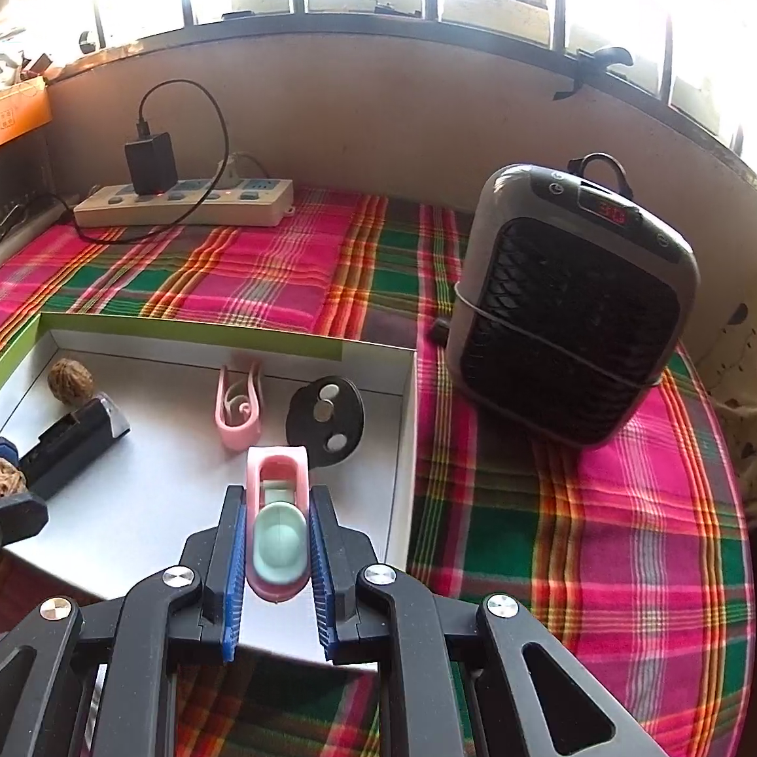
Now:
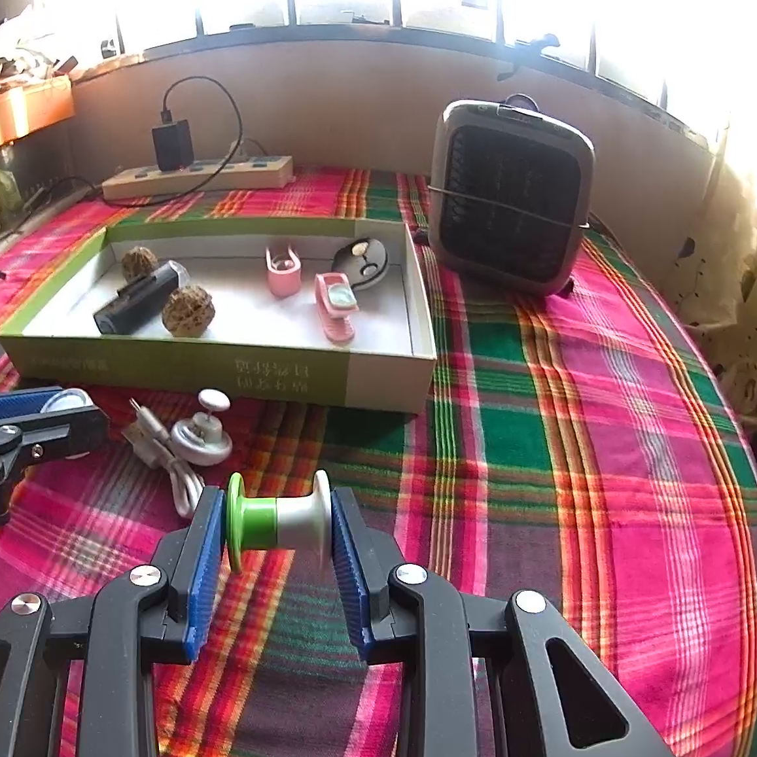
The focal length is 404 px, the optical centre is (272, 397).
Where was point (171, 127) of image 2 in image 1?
[147, 144]
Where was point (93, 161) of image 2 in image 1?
[74, 169]
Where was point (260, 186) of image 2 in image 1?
[249, 223]
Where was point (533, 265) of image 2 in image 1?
[578, 423]
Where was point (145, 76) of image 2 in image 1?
[127, 75]
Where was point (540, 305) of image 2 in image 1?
[573, 463]
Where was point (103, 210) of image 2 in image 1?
[72, 243]
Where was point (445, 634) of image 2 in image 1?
on the gripper
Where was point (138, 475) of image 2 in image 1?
hidden
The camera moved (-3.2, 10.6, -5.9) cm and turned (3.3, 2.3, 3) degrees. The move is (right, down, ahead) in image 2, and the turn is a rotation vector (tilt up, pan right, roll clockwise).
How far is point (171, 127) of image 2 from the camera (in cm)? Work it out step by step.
In image 1: (147, 144)
Lens distortion: too large to triangulate
Depth ≈ 41.6 cm
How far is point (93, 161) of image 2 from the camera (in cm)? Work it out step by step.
In image 1: (74, 169)
Lens distortion: too large to triangulate
Depth ≈ 55.5 cm
